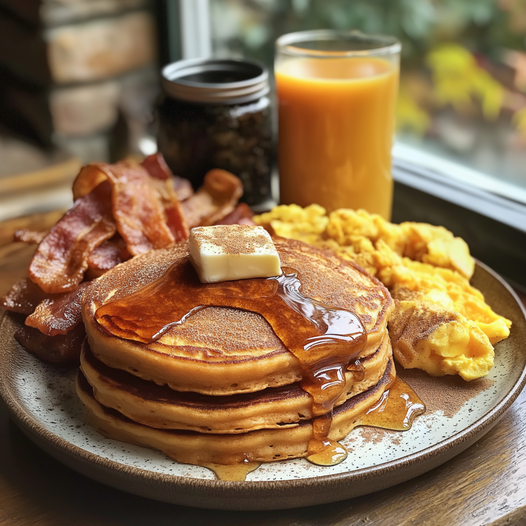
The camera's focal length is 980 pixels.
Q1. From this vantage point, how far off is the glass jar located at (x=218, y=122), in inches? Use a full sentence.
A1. The glass jar located at (x=218, y=122) appears at a camera distance of 24.3 in.

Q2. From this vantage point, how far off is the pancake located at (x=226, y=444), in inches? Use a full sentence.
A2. The pancake located at (x=226, y=444) appears at a camera distance of 16.4 in.

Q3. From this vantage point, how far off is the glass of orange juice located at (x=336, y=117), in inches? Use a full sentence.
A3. The glass of orange juice located at (x=336, y=117) appears at a camera distance of 23.1 in.

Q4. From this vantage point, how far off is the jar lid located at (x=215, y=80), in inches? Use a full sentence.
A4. The jar lid located at (x=215, y=80) appears at a camera distance of 26.1 in.

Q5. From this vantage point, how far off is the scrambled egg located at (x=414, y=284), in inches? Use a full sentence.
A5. The scrambled egg located at (x=414, y=284) appears at a camera distance of 19.8 in.

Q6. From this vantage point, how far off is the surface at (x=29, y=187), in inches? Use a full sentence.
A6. The surface at (x=29, y=187) appears at a camera distance of 30.1 in.

